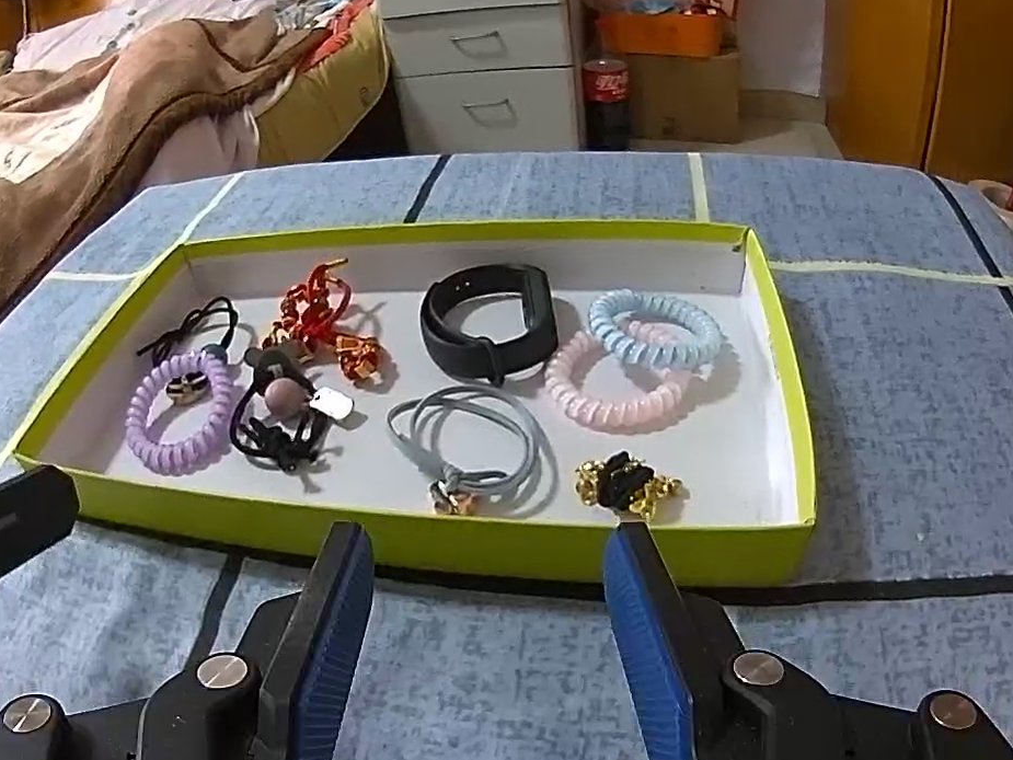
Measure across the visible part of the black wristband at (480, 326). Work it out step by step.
Actual size ≈ 5.2 cm
Opposite edges: (423, 334), (554, 317)
Apparent size = √((554 − 423)² + (334 − 317)²) = 132 px
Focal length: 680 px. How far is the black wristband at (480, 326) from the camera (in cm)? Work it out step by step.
Depth = focal length × actual size ÷ apparent size = 680 × 5.2 ÷ 132 = 26.8 cm
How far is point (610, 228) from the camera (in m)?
0.28
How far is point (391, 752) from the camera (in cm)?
15.7
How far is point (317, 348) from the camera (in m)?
0.28
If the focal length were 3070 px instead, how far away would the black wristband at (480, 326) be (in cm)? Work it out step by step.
Depth = focal length × actual size ÷ apparent size = 3070 × 5.2 ÷ 132 = 120.9 cm
